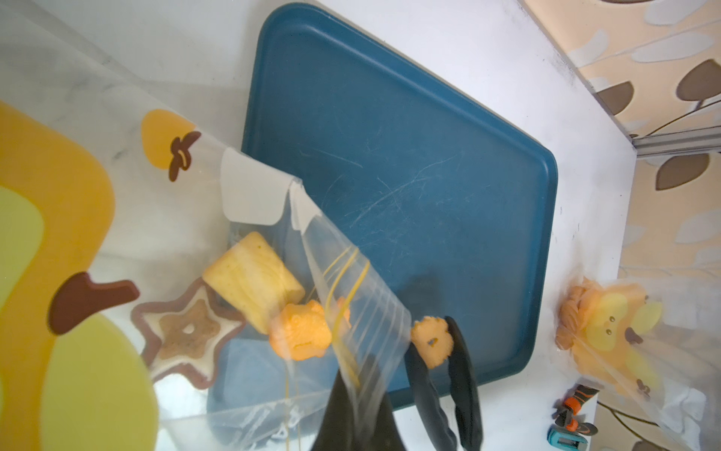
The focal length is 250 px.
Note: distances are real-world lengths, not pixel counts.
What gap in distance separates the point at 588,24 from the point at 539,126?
14.5cm

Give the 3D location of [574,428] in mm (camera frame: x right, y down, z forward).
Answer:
(356, 316, 414)

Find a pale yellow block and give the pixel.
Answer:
(253, 282)

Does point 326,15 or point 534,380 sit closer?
point 326,15

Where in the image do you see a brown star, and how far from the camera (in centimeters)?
(186, 332), 14.2 centimeters

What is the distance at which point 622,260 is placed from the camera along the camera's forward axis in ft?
1.75

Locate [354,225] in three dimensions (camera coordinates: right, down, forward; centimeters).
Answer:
(-0.3, 0.1, 19.2)

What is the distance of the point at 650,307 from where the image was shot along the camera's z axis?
32.3cm

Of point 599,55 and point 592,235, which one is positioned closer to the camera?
point 599,55

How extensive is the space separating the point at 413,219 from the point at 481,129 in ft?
0.41

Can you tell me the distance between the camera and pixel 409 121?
0.21 meters

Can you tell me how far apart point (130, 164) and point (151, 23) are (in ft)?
0.23

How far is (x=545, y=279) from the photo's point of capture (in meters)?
0.36

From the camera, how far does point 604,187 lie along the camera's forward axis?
0.46 m

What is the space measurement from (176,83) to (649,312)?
0.54 meters

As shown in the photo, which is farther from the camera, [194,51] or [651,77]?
[651,77]

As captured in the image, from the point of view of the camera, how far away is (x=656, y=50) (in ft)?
1.15

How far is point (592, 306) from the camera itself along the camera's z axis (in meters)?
0.38

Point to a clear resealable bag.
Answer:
(351, 288)

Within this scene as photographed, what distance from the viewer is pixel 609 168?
45.9cm
